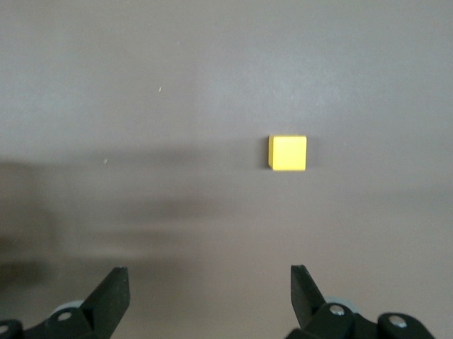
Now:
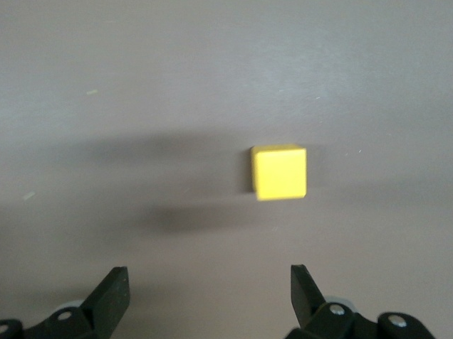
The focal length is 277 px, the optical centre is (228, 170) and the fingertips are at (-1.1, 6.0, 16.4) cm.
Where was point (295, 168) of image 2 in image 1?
[298, 149]
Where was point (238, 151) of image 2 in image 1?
[258, 138]
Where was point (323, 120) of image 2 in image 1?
[320, 119]
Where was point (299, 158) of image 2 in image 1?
[301, 143]
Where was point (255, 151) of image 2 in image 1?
[271, 137]
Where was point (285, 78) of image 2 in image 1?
[295, 89]
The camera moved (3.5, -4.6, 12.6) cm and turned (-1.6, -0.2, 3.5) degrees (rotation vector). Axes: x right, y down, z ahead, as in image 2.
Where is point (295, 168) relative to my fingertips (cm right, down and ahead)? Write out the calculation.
Match in image 1: (298, 149)
Lens distortion: small
Without the rotation = (298, 149) rotated by (1.6, 0.2, -3.5) degrees = (298, 137)
Parallax in y = 137 - 168 = -31 px
Pixels from centre = 137 - 170 = -33 px
Depth = (focal length × move down - pixels from centre × move ahead) / parallax = (277 × (-4.6) - (-33) × 12.6) / (-31) = (-1274.2 - (-415.8)) / (-31) = -858.4 / (-31) = 27.7 cm
Right of the camera = (x - centre x) × depth / focal length = (295 - 228) × 27.7 / 277 = 6.7 cm
Down from the camera = (y - centre y) × depth / focal length = (168 - 170) × 27.7 / 277 = -0.2 cm
From the fingertips = (right, down, depth) - fingertips = (6.7, -0.2, 27.7) - (-1.1, 6.0, 16.4) = (7.8, -6.2, 11.3) cm
Would the fingertips close on that exact spot? no
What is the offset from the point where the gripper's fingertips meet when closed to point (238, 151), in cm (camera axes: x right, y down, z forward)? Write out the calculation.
Match in image 1: (258, 138)
Lens distortion: small
Without the rotation = (258, 138) rotated by (1.6, 0.2, -3.5) degrees = (257, 128)
Parallax in y = 128 - 151 = -23 px
Pixels from centre = 128 - 170 = -42 px
Depth = (focal length × move down - pixels from centre × move ahead) / parallax = (277 × (-4.6) - (-42) × 12.6) / (-23) = (-1274.2 - (-529.2)) / (-23) = -745 / (-23) = 32.4 cm
Right of the camera = (x - centre x) × depth / focal length = (238 - 228) × 32.4 / 277 = 1.2 cm
Down from the camera = (y - centre y) × depth / focal length = (151 - 170) × 32.4 / 277 = -2.2 cm
From the fingertips = (right, down, depth) - fingertips = (1.2, -2.2, 32.4) - (-1.1, 6.0, 16.4) = (2.3, -8.2, 16.0) cm
Would the fingertips close on that exact spot? no
